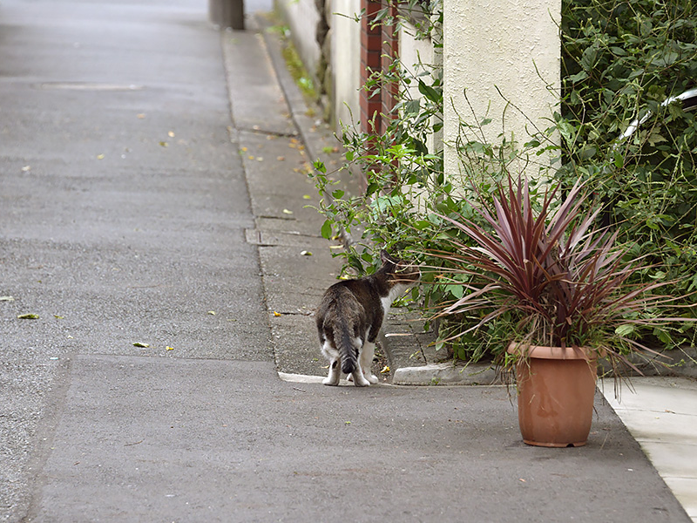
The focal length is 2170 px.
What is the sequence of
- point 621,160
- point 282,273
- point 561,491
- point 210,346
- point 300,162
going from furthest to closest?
point 300,162, point 282,273, point 210,346, point 621,160, point 561,491

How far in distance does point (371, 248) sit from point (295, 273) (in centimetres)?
377

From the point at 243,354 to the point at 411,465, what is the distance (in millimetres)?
4125

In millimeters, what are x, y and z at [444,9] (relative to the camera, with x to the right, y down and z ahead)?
(537, -1408, 12115)

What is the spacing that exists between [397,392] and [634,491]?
10.6 ft

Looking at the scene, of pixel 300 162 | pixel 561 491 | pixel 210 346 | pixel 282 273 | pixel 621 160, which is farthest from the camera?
pixel 300 162

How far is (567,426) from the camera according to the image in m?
9.56

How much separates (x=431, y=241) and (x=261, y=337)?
2445mm

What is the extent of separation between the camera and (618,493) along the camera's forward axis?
8.62 metres

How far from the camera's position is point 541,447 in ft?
31.7

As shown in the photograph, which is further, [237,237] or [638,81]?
[237,237]

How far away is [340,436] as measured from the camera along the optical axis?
1011cm

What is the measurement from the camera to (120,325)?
14.0 meters

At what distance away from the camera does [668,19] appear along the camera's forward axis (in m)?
11.8

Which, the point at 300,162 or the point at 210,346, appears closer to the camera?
the point at 210,346

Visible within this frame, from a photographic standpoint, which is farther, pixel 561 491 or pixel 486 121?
pixel 486 121

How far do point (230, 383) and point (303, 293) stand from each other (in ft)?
14.0

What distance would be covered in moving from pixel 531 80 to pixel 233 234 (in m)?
7.44

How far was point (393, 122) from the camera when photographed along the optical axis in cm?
1363

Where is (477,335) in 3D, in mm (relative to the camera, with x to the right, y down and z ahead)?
(723, 412, 12130)

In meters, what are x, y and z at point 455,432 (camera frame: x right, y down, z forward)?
(0.50, 0.80, 10.20)

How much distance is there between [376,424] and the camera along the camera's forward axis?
10.5 meters

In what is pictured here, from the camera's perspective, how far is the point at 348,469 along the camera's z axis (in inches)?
360
